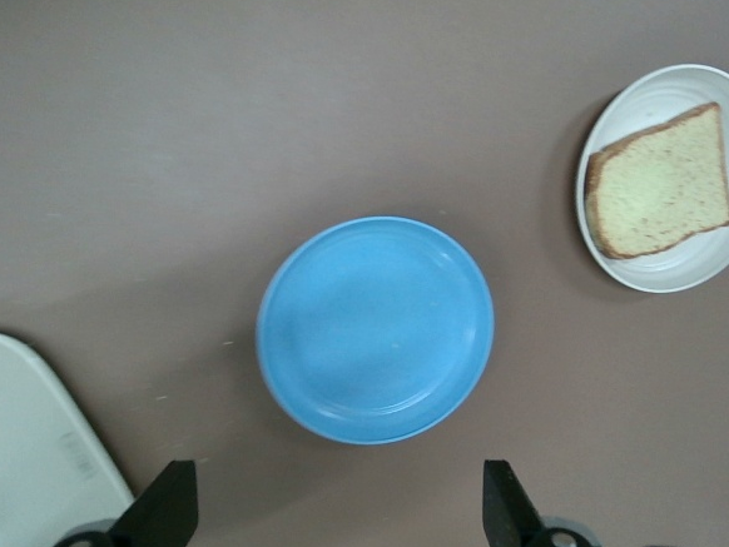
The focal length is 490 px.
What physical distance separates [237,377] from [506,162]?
0.30 metres

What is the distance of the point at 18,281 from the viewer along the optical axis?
371mm

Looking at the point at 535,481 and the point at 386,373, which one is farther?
the point at 535,481

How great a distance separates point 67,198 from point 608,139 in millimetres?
448

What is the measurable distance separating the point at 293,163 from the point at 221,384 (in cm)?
19.6

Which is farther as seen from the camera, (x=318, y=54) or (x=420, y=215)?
(x=420, y=215)

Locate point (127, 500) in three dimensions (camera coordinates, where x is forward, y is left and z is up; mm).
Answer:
(395, 196, -187)

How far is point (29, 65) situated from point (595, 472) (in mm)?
618

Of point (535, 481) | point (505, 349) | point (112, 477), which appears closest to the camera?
point (112, 477)

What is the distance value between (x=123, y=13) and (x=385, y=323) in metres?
0.31

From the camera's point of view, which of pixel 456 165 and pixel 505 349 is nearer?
pixel 456 165

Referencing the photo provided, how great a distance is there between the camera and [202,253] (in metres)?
0.39

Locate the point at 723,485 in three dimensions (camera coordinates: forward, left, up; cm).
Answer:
(53.4, -40.8, -24.1)

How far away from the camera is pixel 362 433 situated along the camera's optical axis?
42.7cm

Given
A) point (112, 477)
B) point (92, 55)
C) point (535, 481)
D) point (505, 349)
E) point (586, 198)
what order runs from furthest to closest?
point (535, 481), point (505, 349), point (586, 198), point (112, 477), point (92, 55)

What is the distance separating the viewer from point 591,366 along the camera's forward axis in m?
0.47

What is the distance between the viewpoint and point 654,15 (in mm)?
419

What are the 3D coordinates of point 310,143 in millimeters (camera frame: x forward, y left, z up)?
(390, 43, 104)

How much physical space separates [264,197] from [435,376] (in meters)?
0.22

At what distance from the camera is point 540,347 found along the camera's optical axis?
1.514ft

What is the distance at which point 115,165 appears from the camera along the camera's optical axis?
1.208ft

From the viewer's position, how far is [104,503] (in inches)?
14.34

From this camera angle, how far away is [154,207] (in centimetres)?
37.8
